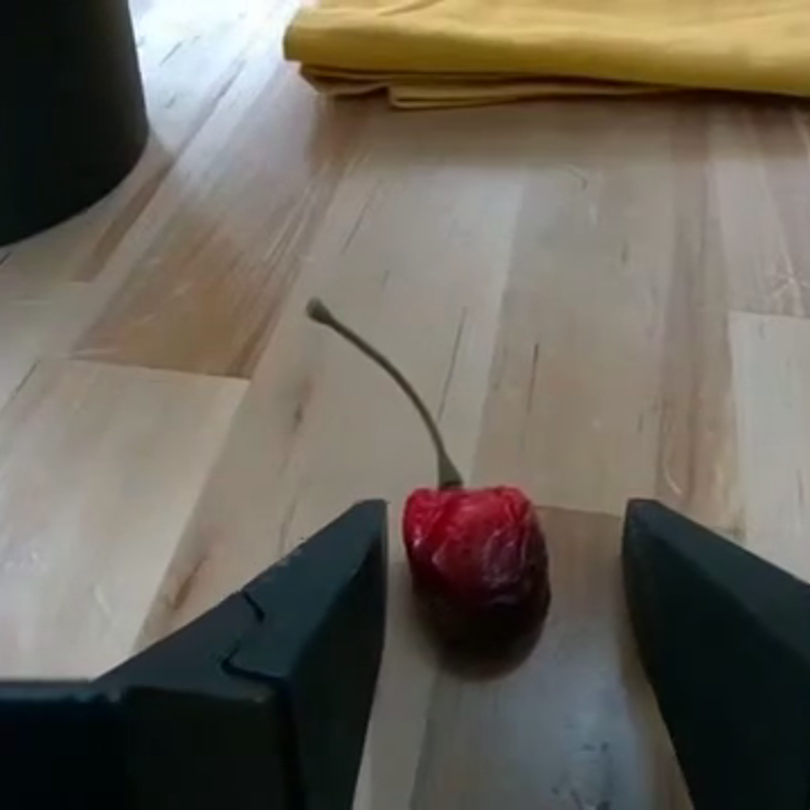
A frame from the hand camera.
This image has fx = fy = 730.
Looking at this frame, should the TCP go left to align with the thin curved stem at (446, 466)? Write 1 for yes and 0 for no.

1

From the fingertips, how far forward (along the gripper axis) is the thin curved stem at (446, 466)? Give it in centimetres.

1.6 centimetres or so.

